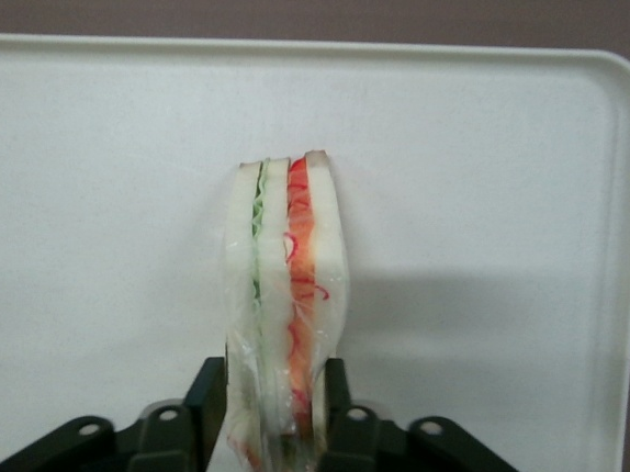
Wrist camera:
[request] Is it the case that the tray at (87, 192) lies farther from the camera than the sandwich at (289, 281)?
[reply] yep
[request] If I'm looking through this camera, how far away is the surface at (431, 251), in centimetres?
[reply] 22.9 cm
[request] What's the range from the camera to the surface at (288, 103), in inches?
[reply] 8.7 in
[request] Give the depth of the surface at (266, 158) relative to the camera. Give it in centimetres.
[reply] 22.3 cm
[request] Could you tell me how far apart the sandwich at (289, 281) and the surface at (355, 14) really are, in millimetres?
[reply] 147 mm
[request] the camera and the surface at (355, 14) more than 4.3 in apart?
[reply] yep
